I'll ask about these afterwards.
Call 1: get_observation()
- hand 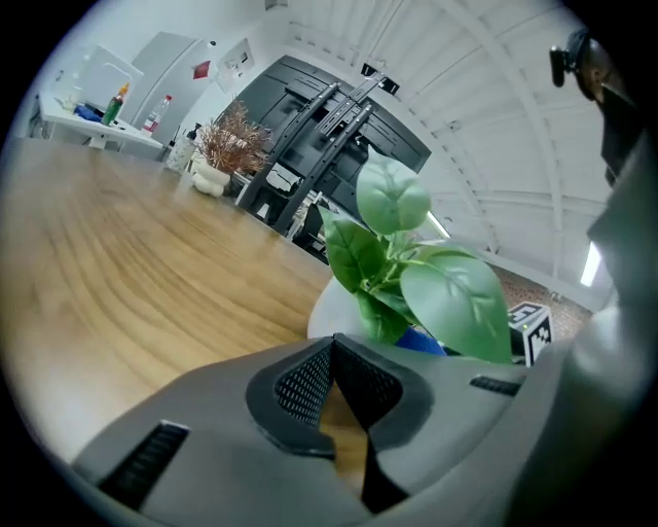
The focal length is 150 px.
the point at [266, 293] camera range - 7.7 inches
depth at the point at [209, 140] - 11.4 inches
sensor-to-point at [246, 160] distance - 14.6 inches
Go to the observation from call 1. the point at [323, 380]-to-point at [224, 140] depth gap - 8.5 inches
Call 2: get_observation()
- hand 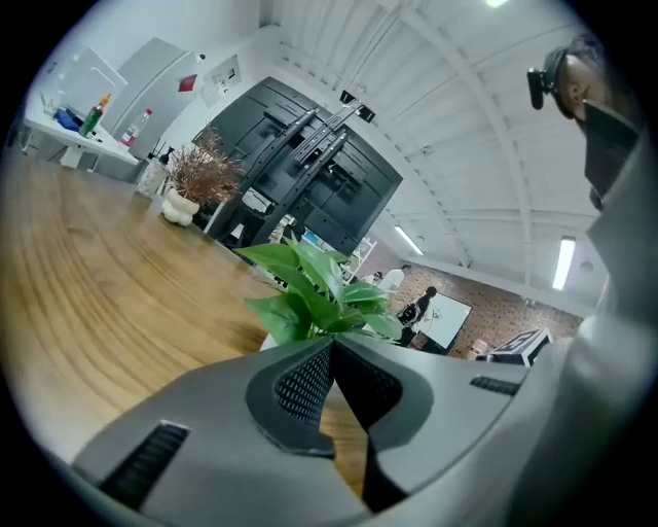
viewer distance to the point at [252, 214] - 60.0 inches
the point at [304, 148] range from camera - 26.0 inches
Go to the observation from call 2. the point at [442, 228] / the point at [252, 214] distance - 124.0 inches
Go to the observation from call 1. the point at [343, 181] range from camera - 29.2 inches
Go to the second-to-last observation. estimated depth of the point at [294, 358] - 2.9 inches
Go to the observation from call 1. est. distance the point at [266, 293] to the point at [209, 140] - 17.6 inches
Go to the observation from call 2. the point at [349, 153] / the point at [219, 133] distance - 28.9 inches
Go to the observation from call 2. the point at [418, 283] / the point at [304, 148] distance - 165.8 inches
